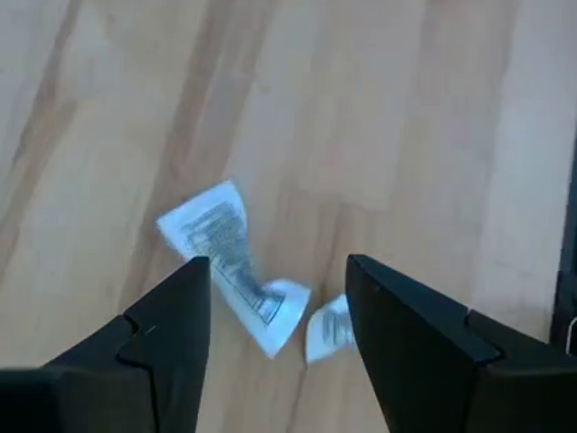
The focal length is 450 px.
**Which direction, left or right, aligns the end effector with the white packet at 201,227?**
left

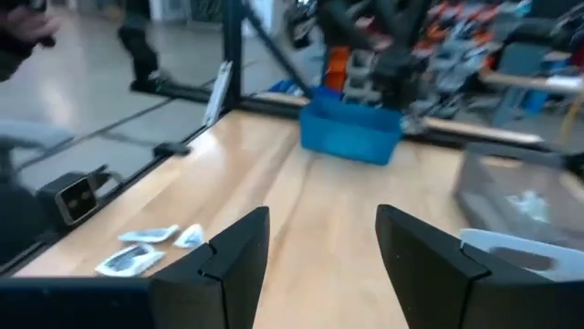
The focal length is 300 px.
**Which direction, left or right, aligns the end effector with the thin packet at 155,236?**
left

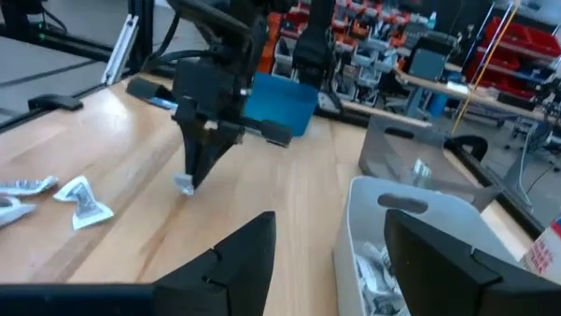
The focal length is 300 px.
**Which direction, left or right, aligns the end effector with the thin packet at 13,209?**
left

